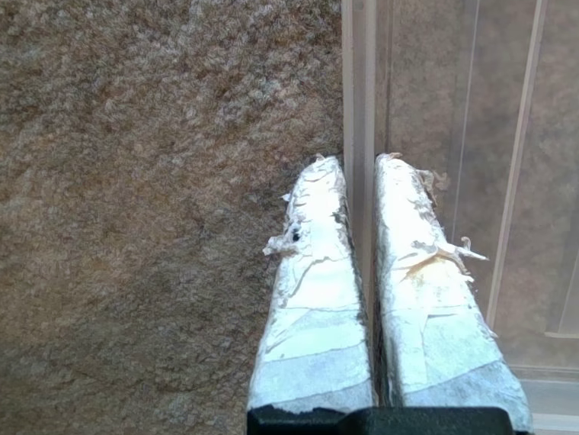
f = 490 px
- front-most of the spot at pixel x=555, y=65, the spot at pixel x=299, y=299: The spot at pixel x=299, y=299
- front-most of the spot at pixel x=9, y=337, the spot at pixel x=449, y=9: The spot at pixel x=449, y=9
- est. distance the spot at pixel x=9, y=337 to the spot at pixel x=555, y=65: 18.7 centimetres
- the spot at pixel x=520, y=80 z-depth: 11.6 centimetres
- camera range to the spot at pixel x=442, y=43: 11.4 centimetres
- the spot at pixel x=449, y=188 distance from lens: 13.1 centimetres
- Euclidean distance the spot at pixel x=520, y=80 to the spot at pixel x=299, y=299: 7.8 centimetres
